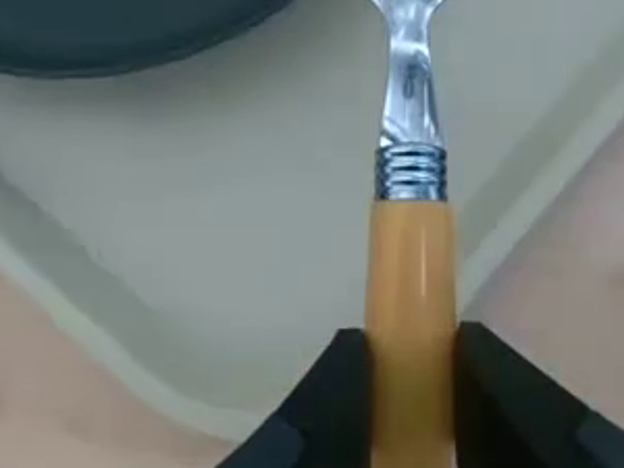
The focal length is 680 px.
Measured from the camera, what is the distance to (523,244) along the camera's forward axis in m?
0.248

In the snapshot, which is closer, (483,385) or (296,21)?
(483,385)

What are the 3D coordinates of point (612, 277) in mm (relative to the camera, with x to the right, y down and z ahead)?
(112, 16, 246)

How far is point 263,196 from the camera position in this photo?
0.254 metres

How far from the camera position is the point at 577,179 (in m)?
0.248

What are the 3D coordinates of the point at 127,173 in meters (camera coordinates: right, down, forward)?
(-0.070, -0.023, 0.258)

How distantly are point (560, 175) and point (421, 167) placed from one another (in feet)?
0.515

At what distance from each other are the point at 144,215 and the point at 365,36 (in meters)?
0.108

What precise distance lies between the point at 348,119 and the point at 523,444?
199mm

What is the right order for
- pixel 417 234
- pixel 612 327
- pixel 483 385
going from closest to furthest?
1. pixel 483 385
2. pixel 417 234
3. pixel 612 327

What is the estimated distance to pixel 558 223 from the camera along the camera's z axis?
9.76 inches

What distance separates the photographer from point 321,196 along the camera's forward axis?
9.95 inches

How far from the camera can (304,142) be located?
254mm

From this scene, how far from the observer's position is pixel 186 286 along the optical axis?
25.4 cm

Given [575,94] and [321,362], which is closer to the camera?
[321,362]

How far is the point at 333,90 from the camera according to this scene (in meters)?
0.255

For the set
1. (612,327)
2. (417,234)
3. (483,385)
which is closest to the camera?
(483,385)

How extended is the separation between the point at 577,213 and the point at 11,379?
0.729ft

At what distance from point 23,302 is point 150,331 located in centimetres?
5.1

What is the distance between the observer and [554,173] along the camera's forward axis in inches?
9.61

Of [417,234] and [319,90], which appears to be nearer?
[417,234]

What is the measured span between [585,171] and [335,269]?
10.0cm

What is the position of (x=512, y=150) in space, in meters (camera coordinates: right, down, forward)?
(0.075, -0.031, 0.250)
